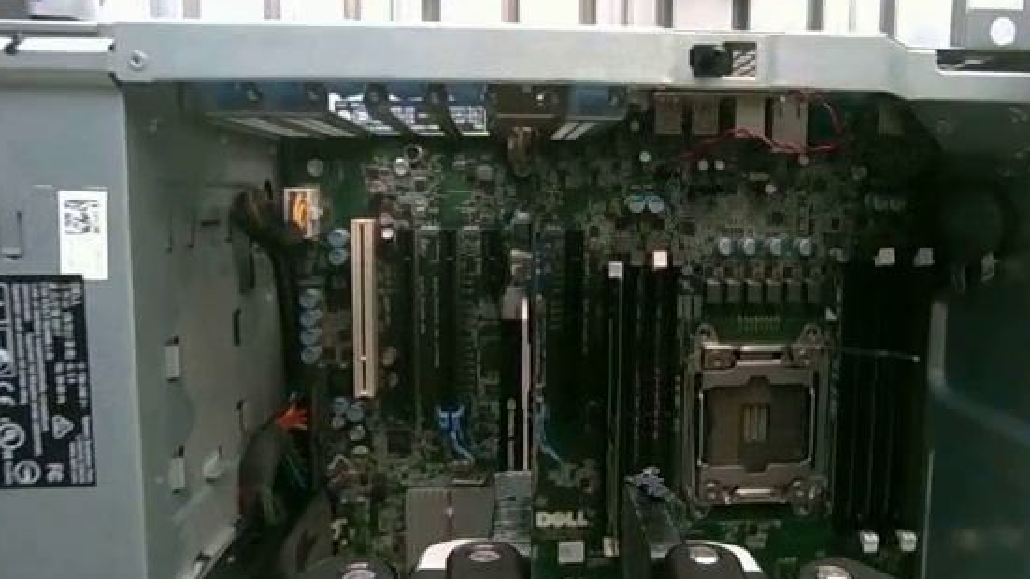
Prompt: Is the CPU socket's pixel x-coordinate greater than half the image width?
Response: Yes.

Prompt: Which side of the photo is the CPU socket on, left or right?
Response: Right.

